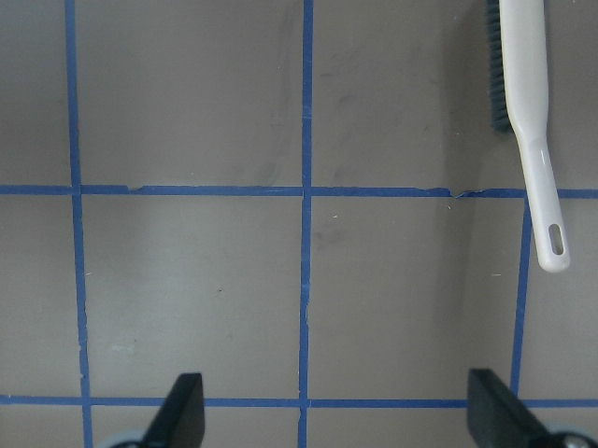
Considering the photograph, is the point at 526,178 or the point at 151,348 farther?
the point at 151,348

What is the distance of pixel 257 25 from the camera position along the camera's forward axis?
17.38 inches

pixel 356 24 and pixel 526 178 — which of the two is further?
pixel 356 24

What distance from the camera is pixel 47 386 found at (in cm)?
48.8

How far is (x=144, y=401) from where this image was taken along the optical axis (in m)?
0.490

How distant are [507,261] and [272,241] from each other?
0.259 meters

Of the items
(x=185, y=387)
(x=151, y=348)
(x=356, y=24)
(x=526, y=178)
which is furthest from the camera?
(x=151, y=348)

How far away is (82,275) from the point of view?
472mm

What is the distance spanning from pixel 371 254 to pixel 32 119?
0.386 meters

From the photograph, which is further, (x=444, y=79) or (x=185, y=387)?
(x=444, y=79)

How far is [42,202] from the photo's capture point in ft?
1.515

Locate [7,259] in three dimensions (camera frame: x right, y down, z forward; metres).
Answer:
(-0.325, 0.041, 0.469)

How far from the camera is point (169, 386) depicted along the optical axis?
0.488m

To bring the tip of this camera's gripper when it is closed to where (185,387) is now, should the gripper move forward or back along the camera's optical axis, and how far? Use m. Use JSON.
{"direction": "back", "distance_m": 0.027}

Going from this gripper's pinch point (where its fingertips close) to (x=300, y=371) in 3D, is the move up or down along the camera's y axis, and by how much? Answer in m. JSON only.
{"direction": "down", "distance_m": 0.110}

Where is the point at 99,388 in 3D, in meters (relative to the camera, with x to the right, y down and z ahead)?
(-0.232, 0.190, 0.488)

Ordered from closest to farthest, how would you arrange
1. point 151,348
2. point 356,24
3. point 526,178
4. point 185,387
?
point 185,387 < point 526,178 < point 356,24 < point 151,348

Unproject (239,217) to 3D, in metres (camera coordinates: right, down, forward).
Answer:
(-0.070, -0.004, 0.465)

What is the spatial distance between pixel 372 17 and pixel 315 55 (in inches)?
2.73

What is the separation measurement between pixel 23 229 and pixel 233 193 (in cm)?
23.0

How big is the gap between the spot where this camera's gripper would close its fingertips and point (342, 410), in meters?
0.370

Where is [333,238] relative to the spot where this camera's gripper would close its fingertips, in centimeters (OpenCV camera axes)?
(2.0, -4.1, 30.9)

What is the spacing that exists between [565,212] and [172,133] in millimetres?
430

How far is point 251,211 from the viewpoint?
18.30 inches

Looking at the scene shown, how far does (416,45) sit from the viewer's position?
1.459 ft

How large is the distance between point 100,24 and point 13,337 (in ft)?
1.161

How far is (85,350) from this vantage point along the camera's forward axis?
1.584 feet
